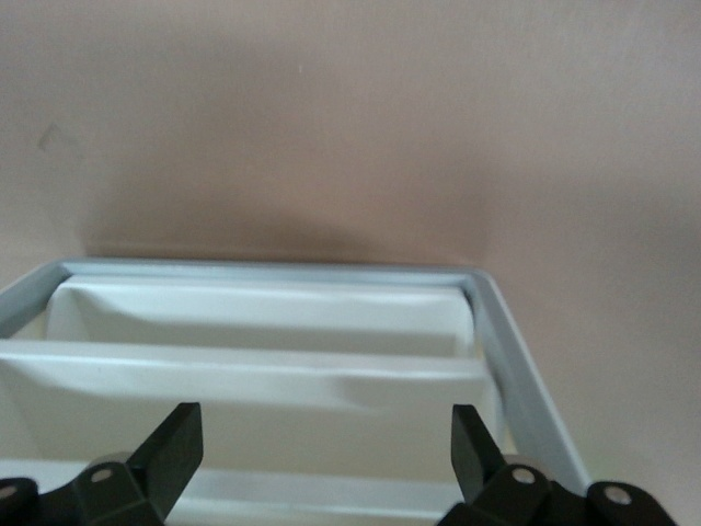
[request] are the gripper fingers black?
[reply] Yes, both gripper fingers are black.
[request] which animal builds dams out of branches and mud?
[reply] Beavers build dams out of branches and mud.
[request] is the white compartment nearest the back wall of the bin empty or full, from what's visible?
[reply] Looks empty
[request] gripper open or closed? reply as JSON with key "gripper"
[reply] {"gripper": "open"}
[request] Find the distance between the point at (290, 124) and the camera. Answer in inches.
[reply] 9 inches from the camera.
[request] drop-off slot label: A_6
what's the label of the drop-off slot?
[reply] The drop-off slot label is A_6.
